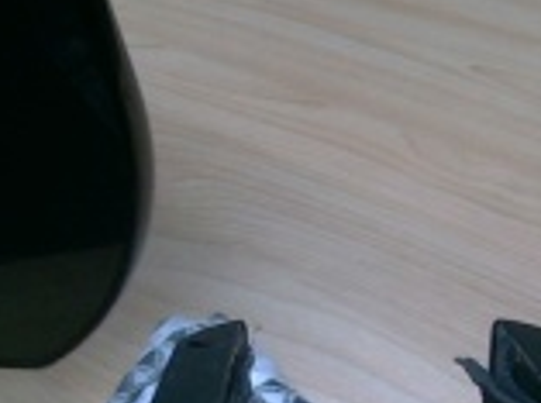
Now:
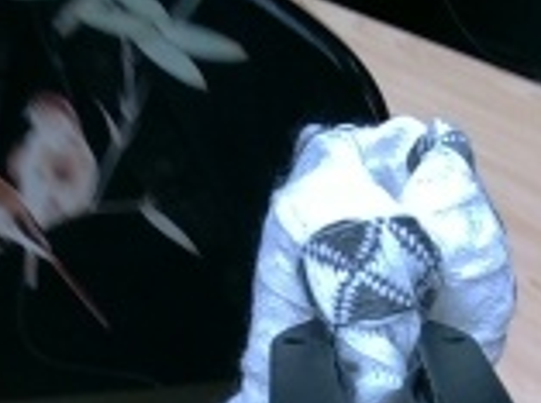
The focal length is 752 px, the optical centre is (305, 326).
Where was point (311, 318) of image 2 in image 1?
moved
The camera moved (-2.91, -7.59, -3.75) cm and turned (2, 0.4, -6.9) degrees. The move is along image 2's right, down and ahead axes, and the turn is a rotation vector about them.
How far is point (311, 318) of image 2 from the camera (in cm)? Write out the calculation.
Same point in image 1: it moved, so can't triangulate
Depth ≈ 10.7 cm
